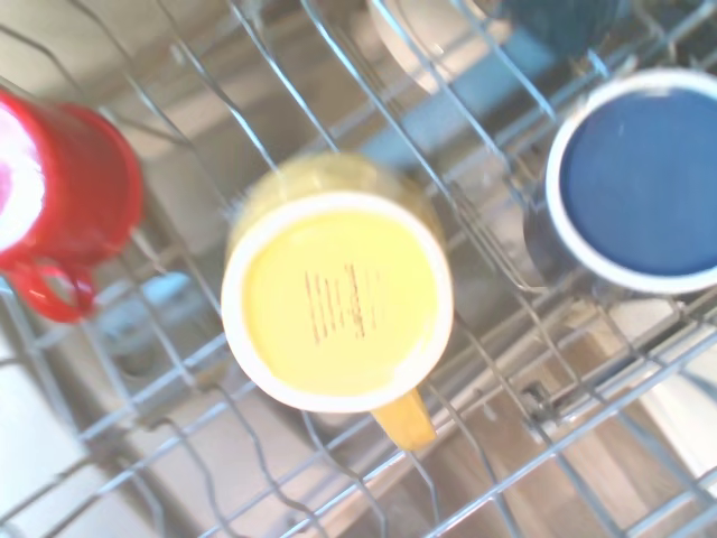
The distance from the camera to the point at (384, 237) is 23.6 centimetres.
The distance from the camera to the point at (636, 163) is 26.2 centimetres.
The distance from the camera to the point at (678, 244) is 25.9 centimetres.
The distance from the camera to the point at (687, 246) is 25.9 centimetres.
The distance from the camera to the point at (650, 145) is 26.2 centimetres.
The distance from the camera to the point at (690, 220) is 26.0 centimetres.
